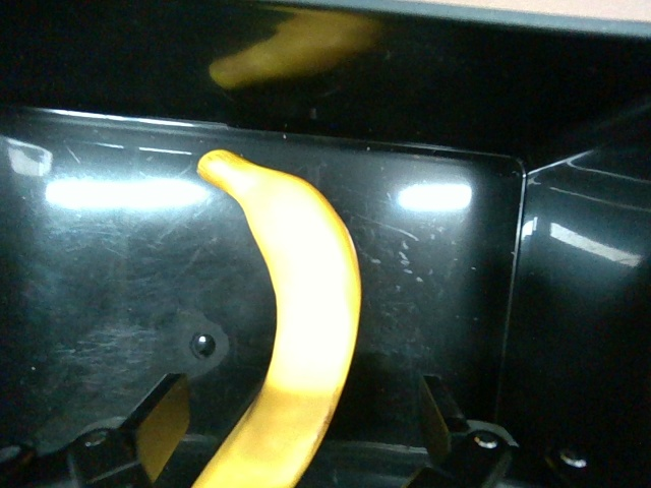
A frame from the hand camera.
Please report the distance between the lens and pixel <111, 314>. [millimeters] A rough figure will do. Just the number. 195
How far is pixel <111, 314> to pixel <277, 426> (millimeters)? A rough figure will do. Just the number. 110
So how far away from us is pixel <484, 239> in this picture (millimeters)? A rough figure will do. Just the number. 193
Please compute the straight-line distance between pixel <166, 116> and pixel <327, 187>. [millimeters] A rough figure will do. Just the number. 85
